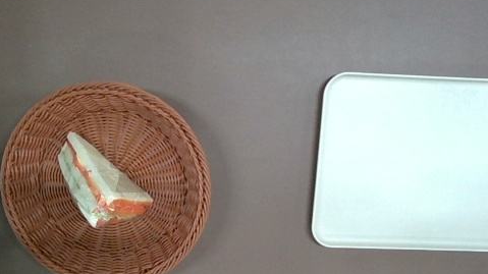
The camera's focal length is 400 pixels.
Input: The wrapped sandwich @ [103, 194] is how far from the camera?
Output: 48.1 cm
